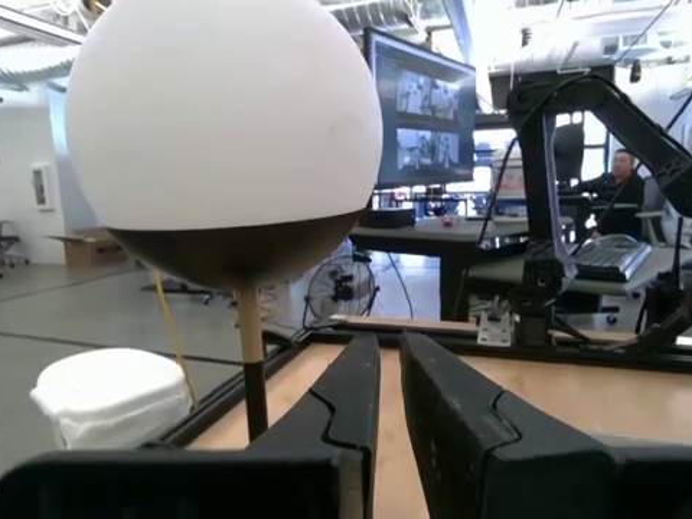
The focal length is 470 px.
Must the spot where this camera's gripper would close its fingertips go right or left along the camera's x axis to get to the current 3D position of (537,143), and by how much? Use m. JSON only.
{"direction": "right", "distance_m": 0.265}

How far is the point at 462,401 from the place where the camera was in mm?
71

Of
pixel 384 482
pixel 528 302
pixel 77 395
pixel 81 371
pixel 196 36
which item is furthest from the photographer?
pixel 81 371

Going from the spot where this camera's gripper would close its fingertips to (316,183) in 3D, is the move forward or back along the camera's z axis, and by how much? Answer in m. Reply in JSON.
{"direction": "forward", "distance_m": 0.148}

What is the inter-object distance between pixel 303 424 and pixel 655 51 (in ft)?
19.864

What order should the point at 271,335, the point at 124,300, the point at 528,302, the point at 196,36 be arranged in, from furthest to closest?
the point at 124,300, the point at 271,335, the point at 528,302, the point at 196,36

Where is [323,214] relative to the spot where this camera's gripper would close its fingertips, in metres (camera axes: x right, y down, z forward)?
(-0.022, -0.046, 0.159)

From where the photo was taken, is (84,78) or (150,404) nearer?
(84,78)

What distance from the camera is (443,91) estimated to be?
4.916 feet

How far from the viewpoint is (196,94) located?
232mm

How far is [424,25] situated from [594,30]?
176.1 cm

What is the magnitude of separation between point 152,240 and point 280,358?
1.601ft

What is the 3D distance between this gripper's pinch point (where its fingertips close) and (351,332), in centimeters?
73.4

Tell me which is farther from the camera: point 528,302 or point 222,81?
point 528,302

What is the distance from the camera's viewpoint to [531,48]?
4911 millimetres

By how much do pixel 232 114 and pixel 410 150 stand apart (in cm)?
119.2

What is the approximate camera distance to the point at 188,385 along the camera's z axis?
1325 mm

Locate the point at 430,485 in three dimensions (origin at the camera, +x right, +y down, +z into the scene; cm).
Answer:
(1.5, 4.1, 8.3)

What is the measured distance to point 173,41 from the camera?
0.748 ft

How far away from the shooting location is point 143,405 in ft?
3.911

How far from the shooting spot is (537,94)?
0.654 meters

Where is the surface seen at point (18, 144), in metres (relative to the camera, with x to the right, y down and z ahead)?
(-3.940, -1.375, 5.534)

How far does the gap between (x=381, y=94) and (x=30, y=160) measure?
230.79 inches

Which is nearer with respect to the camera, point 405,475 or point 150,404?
point 405,475

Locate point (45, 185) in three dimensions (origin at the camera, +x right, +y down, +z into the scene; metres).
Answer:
(-3.633, -0.895, 5.576)

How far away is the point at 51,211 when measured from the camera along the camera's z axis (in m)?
5.631

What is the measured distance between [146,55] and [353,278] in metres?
3.480
